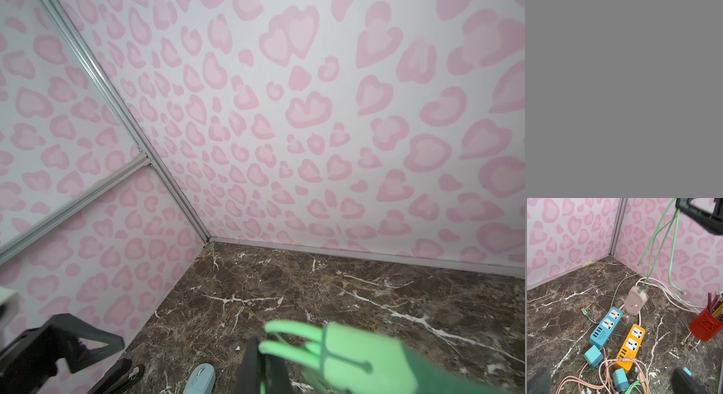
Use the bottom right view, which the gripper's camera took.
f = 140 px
gripper advance to level with the blue power strip seen at 606,326: 0.313 m
the blue power strip seen at 606,326 lateral displacement: Left: 0.016 m
